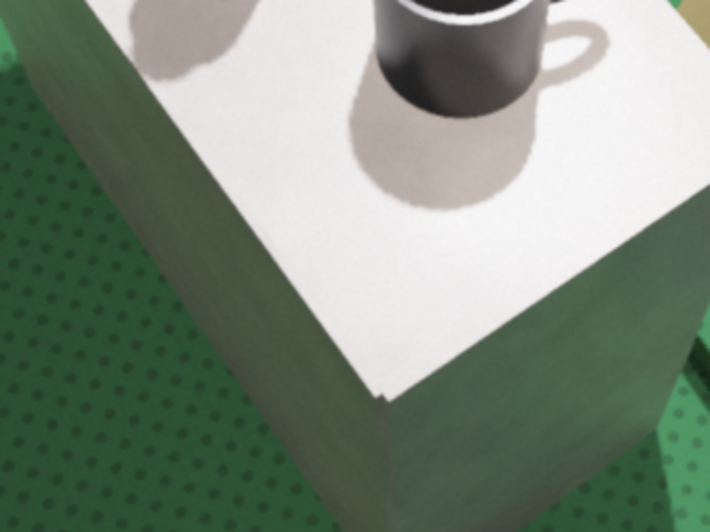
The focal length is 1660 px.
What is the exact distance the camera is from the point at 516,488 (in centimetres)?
106.8

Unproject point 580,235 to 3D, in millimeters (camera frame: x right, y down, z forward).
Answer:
(102, -14, 750)

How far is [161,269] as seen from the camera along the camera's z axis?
1.27 meters

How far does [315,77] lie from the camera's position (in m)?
0.79

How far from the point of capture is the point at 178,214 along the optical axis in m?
0.98

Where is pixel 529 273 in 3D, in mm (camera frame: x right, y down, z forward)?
(78, 4, 744)

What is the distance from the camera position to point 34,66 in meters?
1.23

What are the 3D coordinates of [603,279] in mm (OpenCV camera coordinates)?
(117, 7, 781)

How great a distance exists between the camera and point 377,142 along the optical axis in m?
0.77

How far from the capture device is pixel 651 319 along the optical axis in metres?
0.92

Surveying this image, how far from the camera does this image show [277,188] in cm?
76.5

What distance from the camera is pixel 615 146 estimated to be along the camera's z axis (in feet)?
2.51
